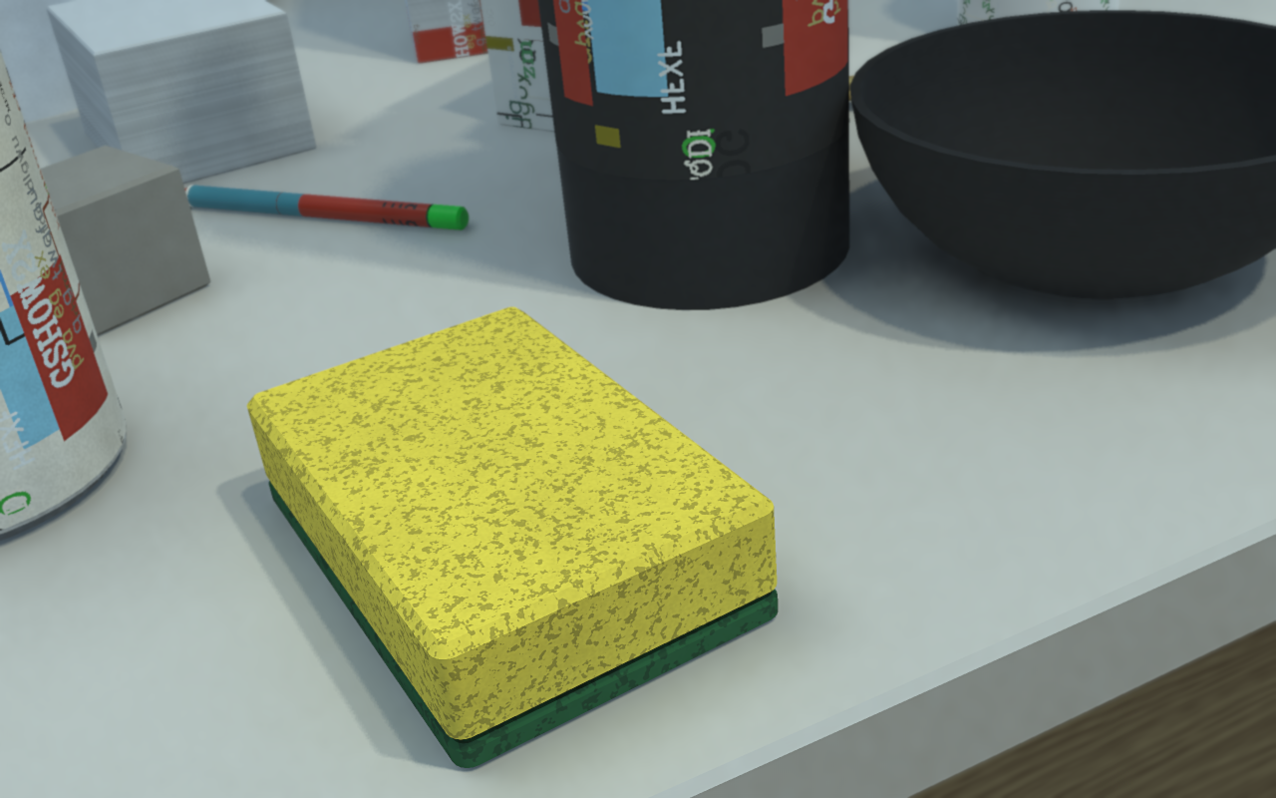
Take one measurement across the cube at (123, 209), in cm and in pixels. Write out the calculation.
Physical size ≈ 5.6 cm
Edges: (102, 147), (157, 308)
Size in the image = √((157 − 102)² + (308 − 147)²) = 170 px
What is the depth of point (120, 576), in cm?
29.3
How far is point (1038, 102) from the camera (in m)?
0.425
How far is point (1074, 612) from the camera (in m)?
0.256
